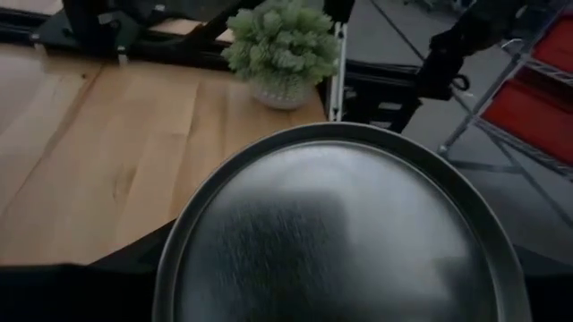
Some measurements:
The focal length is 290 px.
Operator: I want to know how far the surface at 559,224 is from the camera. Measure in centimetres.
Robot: 167.2cm
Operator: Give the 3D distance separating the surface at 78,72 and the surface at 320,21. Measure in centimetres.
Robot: 34.3cm
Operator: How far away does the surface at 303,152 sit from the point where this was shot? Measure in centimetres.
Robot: 8.2cm
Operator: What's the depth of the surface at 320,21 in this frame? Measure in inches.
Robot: 14.3in
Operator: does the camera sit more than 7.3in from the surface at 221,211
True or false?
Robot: false
